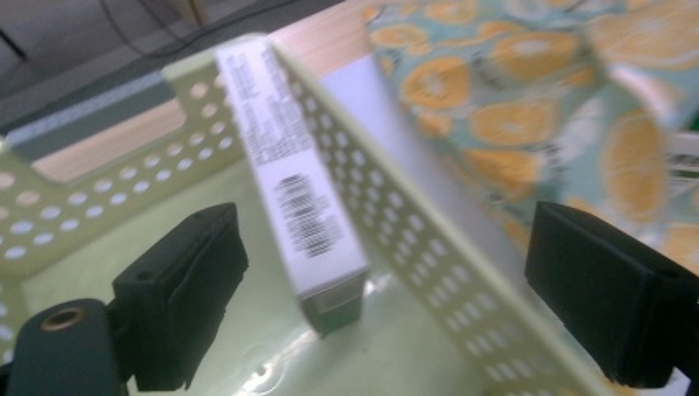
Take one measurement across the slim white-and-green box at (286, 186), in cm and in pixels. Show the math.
Real size ≈ 2.7 cm
Endpoints: (262, 196), (325, 171)
Size in pixels = √((325 − 262)² + (196 − 171)²) = 68 px
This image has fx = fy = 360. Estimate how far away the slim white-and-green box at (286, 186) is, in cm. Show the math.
Distance = focal length × real size / size in pixels = 360 × 2.7 / 68 = 14.3 cm
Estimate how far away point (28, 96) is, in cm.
113.3
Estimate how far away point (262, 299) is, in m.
0.217
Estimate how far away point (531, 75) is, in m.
0.298
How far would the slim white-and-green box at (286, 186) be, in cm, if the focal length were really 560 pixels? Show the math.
Distance = focal length × real size / size in pixels = 560 × 2.7 / 68 = 22.2 cm
